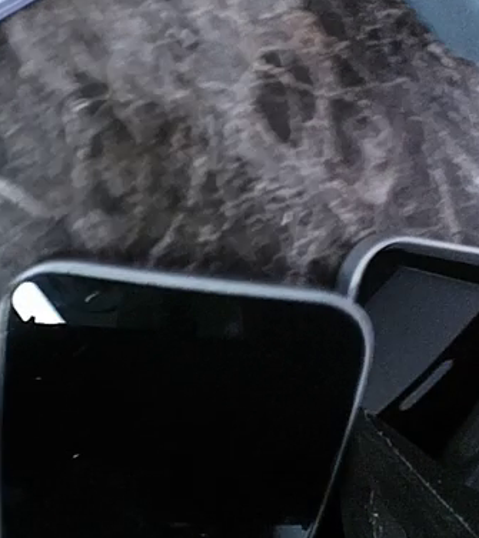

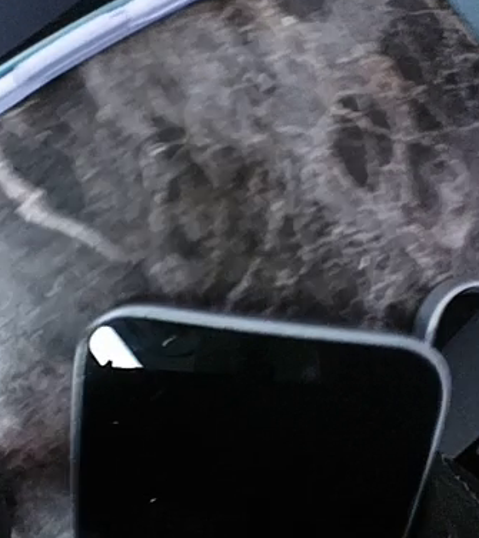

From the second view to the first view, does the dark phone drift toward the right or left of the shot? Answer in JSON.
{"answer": "left"}
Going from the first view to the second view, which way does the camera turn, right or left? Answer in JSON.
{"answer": "left"}
